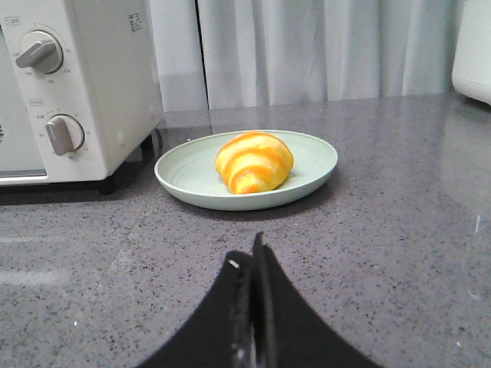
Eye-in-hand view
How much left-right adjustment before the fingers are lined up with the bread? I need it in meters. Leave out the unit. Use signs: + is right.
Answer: +0.007
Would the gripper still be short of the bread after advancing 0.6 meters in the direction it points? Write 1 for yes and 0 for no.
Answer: 0
